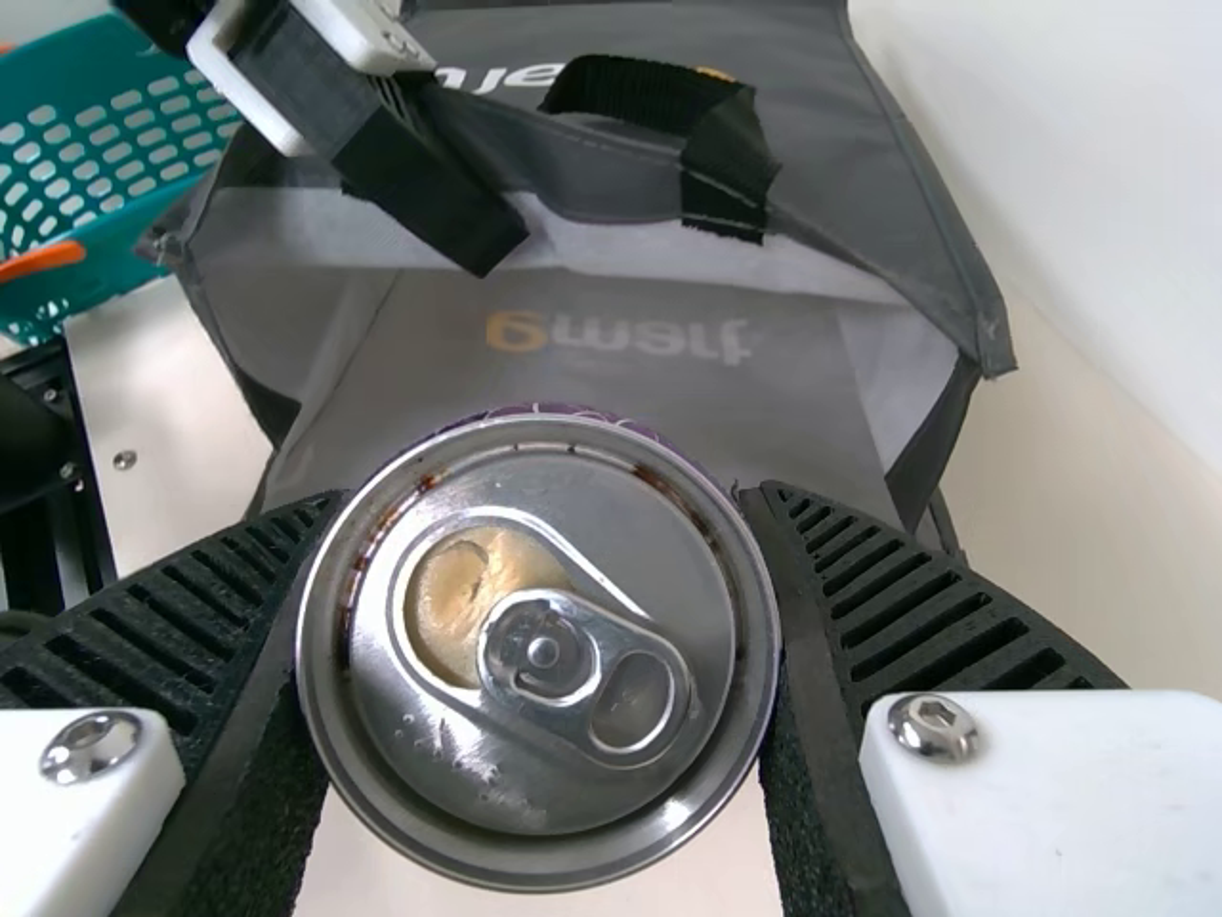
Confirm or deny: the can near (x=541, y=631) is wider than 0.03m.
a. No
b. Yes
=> b. Yes
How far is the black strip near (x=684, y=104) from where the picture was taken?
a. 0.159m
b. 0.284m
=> b. 0.284m
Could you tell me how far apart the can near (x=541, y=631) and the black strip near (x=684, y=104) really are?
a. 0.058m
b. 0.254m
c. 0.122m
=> b. 0.254m
